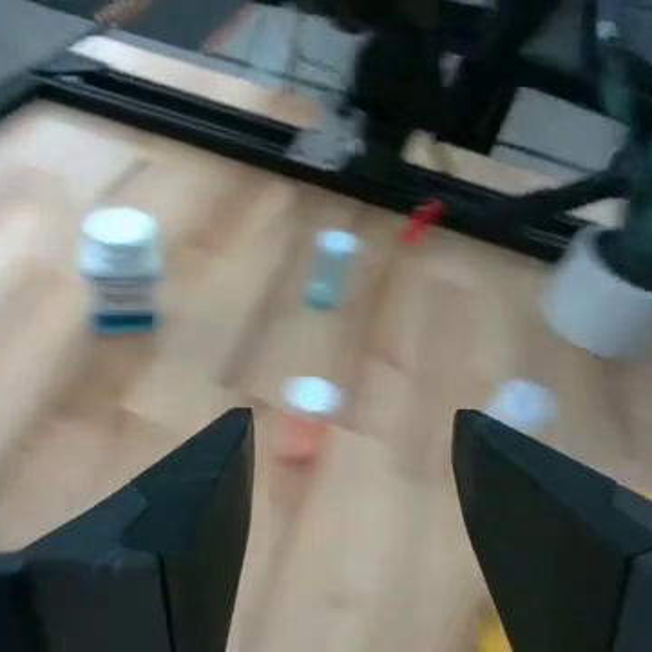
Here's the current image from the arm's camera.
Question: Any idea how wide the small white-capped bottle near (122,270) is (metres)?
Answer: 0.050 metres.

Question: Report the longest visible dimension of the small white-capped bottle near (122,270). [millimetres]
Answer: 87 millimetres.

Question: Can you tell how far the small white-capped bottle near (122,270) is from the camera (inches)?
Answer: 14.7 inches.

